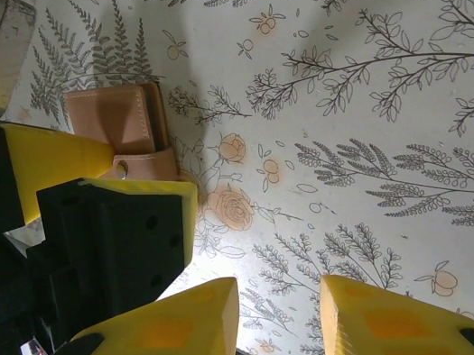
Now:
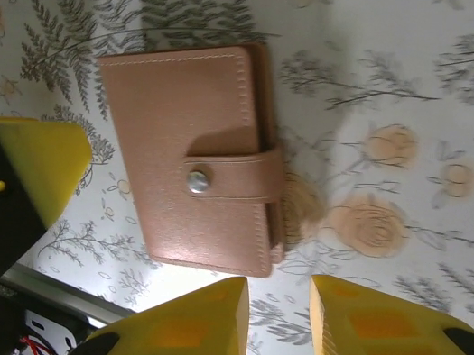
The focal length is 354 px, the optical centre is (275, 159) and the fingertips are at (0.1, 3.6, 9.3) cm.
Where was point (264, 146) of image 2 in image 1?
[159, 148]
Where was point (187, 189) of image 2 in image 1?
[116, 177]
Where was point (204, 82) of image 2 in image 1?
[119, 108]
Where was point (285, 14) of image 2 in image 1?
[166, 63]
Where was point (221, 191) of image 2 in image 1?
[134, 178]
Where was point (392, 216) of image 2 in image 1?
[242, 199]
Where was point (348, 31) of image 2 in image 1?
[199, 73]
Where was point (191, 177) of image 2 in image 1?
[117, 168]
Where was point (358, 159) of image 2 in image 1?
[217, 158]
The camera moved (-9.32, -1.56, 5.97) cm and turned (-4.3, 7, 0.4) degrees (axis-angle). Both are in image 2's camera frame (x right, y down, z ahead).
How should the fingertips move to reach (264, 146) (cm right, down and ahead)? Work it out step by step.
In image 1: (159, 148)
Lens distortion: small
Corrected for the turn = (159, 148) rotated by (4.3, -7, -0.4) degrees = (108, 121)
Disparity in x = 108 − 264 = -156 px
Pixels from centre = 108 − 275 = -167 px
Depth = (focal length × move right − pixels from centre × move ahead) ÷ disparity = (354 × (-9.32) − (-167) × 5.97) ÷ (-156) = (-3299.28 − (-996.99)) ÷ (-156) = -2302.29 ÷ (-156) = 14.8 cm
Right of the camera = (x − centre x) × depth ÷ focal length = (264 − 275) × 14.8 ÷ 354 = -0.5 cm
Down from the camera = (y − centre y) × depth ÷ focal length = (146 − 159) × 14.8 ÷ 354 = -0.5 cm
From the fingertips = (right, down, depth) − fingertips = (-0.5, -0.5, 14.8) − (0.1, 3.6, 9.3) = (-0.6, -4.1, 5.5) cm
Is that point where the fingertips would close? no
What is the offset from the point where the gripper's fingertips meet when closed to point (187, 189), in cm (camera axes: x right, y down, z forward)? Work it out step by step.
In image 1: (116, 177)
Lens distortion: small
Corrected for the turn = (116, 177) rotated by (4.3, -7, -0.4) degrees = (61, 152)
Disparity in x = 61 − 187 = -126 px
Pixels from centre = 61 − 275 = -214 px
Depth = (focal length × move right − pixels from centre × move ahead) ÷ disparity = (354 × (-9.32) − (-214) × 5.97) ÷ (-126) = (-3299.28 − (-1277.58)) ÷ (-126) = -2021.7 ÷ (-126) = 16.0 cm
Right of the camera = (x − centre x) × depth ÷ focal length = (187 − 275) × 16.0 ÷ 354 = -4.0 cm
Down from the camera = (y − centre y) × depth ÷ focal length = (189 − 159) × 16.0 ÷ 354 = 1.4 cm
From the fingertips = (right, down, depth) − fingertips = (-4.0, 1.4, 16.0) − (0.1, 3.6, 9.3) = (-4.1, -2.2, 6.7) cm
Is that point where the fingertips would close? no
